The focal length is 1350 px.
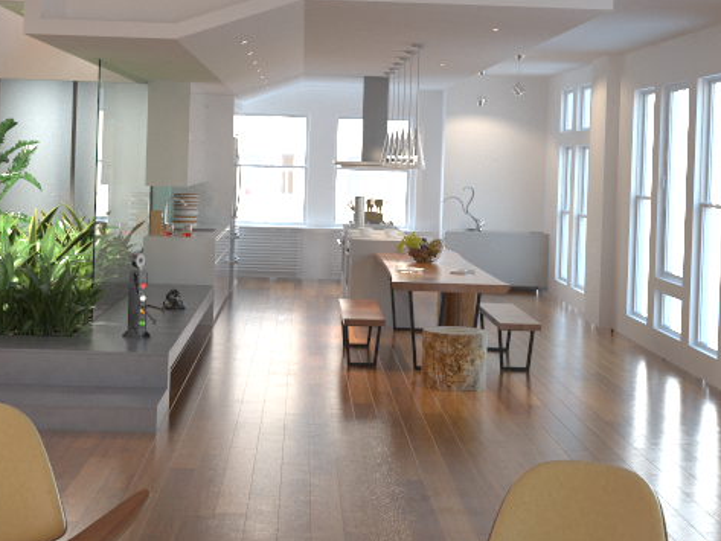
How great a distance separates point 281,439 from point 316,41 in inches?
159

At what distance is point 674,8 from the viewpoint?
9176 mm

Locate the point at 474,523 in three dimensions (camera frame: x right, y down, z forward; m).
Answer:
(0.51, 1.12, 6.14)

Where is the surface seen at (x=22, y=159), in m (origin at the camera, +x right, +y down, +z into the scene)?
(-3.14, -1.03, 12.44)

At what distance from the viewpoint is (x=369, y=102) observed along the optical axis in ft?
49.3

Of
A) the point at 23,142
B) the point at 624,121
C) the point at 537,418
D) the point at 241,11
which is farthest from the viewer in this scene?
the point at 624,121

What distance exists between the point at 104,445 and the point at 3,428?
2846 mm

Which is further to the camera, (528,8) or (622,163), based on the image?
(622,163)

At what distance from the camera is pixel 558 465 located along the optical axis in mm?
4070

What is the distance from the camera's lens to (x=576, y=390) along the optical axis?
9756 mm

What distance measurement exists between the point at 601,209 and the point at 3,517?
32.1 ft

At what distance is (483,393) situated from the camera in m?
9.49

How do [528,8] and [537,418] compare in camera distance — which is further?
[537,418]

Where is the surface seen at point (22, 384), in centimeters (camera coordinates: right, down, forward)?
(-208, 70, 835)

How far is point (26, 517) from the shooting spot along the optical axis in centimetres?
452

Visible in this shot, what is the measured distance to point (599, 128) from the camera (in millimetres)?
13619

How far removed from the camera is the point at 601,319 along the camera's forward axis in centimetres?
1353

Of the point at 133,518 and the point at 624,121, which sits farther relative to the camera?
the point at 624,121

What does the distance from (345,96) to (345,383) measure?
335 inches

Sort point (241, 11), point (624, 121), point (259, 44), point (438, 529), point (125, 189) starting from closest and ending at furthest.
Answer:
1. point (438, 529)
2. point (241, 11)
3. point (259, 44)
4. point (125, 189)
5. point (624, 121)

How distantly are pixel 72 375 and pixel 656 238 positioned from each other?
5.67 m

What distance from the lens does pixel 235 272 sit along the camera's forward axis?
1676cm

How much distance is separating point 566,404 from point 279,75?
5975 millimetres
